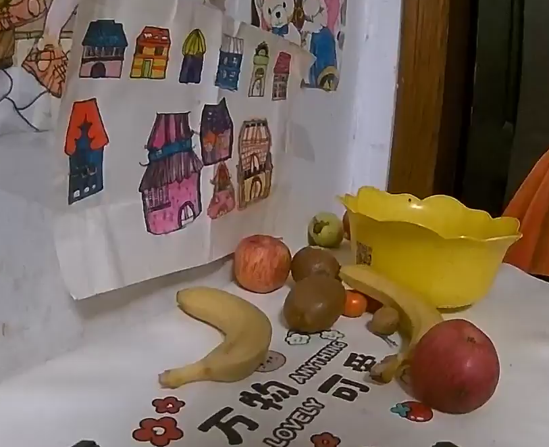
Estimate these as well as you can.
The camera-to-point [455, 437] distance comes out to 30.9 centimetres.
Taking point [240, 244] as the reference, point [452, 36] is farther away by 23.1 centimetres.
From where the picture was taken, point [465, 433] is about 31.2 centimetres away.
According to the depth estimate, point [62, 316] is 37.6 centimetres from the camera.
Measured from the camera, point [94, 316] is 40.5 centimetres away.
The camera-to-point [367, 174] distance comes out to 86.4 centimetres.
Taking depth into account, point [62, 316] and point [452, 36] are 75.0 centimetres apart.
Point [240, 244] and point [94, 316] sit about 20.1 centimetres from each other.
